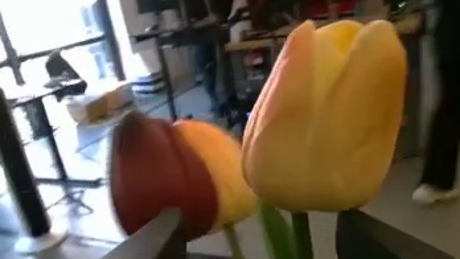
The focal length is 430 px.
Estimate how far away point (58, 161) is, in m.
3.409
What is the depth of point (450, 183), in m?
2.243
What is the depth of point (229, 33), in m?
3.395
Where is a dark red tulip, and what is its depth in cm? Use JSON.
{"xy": [161, 180], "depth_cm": 13.6}
